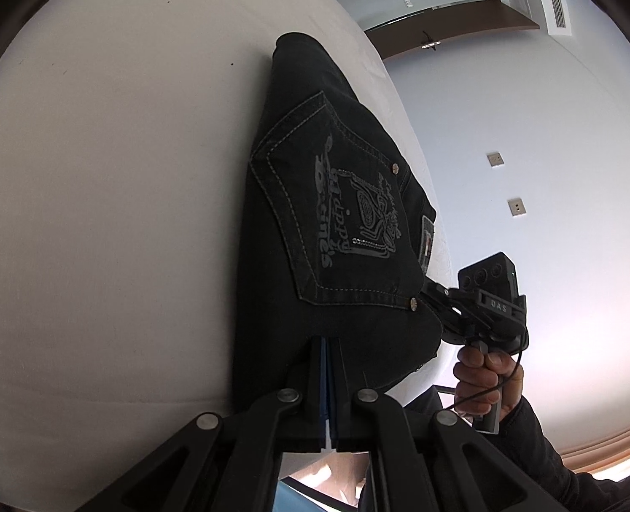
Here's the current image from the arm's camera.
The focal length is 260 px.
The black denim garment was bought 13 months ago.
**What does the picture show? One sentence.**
A black denim garment with a decorated pocket lies on a white surface, with a gripper in front and a hand holding a black device on the right.

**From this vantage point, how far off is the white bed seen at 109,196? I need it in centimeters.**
The scene depth at the white bed seen at 109,196 is 7.3 centimetres.

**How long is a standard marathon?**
A standard marathon is about 42.2 kilometres long.

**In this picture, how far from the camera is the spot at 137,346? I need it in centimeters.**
From the viewpoint of this photo, the spot at 137,346 is 7.2 centimetres away.

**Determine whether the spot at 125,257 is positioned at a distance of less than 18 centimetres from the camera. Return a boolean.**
True

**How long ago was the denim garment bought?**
13 months ago

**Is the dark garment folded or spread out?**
Folded up

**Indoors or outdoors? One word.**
Indoors

